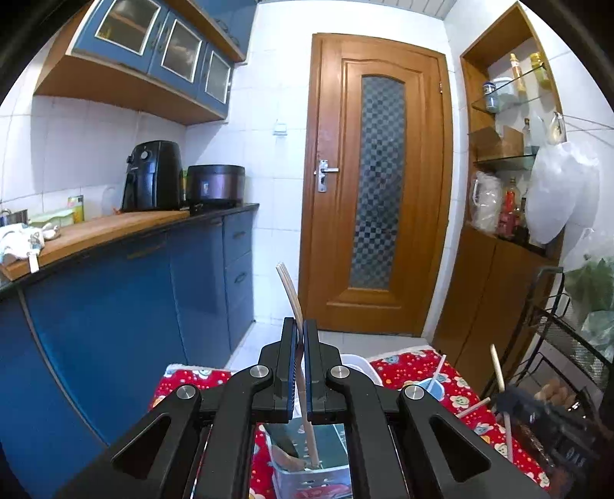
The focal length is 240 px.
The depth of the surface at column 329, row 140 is 117 centimetres.
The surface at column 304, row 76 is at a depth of 108 centimetres.
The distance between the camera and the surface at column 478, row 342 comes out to 82 centimetres.
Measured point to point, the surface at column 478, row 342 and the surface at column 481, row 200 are 70 centimetres apart.
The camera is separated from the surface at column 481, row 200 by 92 centimetres.
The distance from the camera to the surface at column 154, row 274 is 57 centimetres.
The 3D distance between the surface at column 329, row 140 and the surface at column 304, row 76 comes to 45 centimetres.
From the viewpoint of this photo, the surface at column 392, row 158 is 117 centimetres away.
